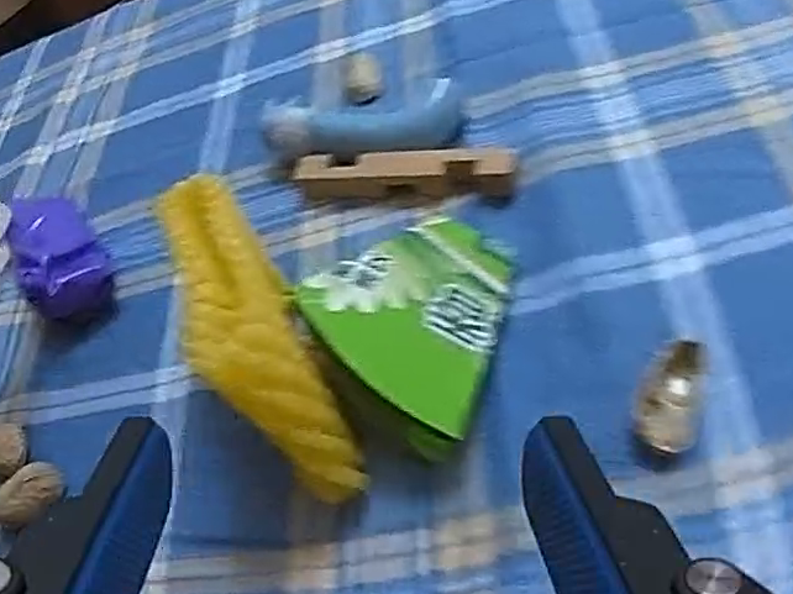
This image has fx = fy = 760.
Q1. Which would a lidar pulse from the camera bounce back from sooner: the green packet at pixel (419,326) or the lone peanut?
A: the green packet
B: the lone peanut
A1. A

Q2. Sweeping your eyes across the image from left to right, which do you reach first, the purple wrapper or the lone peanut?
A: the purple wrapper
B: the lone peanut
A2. A

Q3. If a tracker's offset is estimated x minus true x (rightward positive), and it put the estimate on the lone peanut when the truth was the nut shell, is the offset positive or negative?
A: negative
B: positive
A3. A

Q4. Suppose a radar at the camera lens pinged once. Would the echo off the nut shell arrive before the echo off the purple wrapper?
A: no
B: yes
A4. B

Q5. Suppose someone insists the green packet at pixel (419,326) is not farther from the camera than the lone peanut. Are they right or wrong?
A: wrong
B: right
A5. B

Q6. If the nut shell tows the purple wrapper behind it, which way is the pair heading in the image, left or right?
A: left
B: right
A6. B

